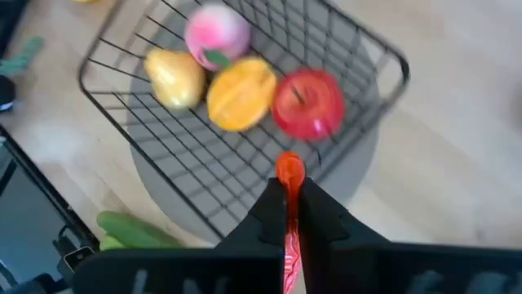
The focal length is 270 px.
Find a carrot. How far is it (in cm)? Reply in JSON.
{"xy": [290, 176], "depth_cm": 9.6}
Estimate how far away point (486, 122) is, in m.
0.286
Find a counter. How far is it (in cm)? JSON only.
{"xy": [457, 155], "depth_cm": 29.5}
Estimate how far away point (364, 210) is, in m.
0.327
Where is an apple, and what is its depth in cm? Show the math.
Position in the image: (308, 103)
Endpoints: (272, 104), (345, 104)
Apparent size = 345 - 272 = 73 px
True size ≈ 7.7 cm
Distance = focal length × true size / apparent size = 270 × 7.7 / 73 = 28.5 cm
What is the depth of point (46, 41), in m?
0.493
